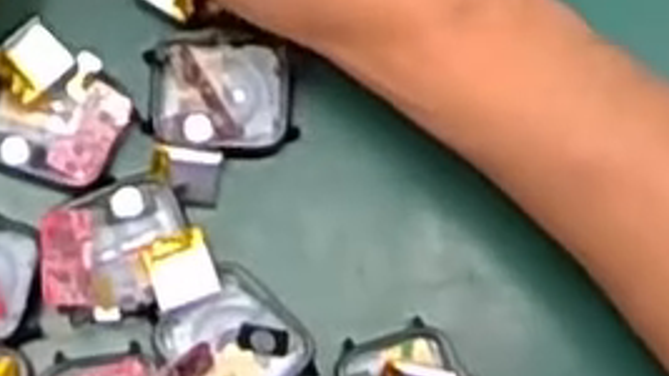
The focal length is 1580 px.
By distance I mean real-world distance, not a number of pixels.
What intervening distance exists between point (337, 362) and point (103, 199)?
0.087m

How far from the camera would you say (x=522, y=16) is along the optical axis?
1.466 feet

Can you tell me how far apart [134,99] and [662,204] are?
165mm

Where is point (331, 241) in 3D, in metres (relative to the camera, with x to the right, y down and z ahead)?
(-0.001, 0.017, 0.494)

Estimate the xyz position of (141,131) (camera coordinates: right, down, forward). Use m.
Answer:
(-0.060, -0.017, 0.489)

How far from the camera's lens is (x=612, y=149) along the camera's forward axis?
1.443 feet

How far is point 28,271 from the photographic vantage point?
1.565ft

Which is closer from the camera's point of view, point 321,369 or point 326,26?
point 326,26

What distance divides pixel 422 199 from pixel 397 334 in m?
0.046

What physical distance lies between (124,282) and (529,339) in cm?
12.8

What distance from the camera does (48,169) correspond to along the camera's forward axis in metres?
0.480

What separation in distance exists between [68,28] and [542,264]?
0.166 m

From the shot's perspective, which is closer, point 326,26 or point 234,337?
point 326,26

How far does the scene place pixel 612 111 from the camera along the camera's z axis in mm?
441

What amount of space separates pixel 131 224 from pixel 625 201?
150 mm

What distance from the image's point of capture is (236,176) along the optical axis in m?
0.495

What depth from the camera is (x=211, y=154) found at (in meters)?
0.486

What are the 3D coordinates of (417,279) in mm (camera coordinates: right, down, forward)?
(26, 29, 494)

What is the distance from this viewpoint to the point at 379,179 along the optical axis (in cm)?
50.4

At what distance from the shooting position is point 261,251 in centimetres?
48.9
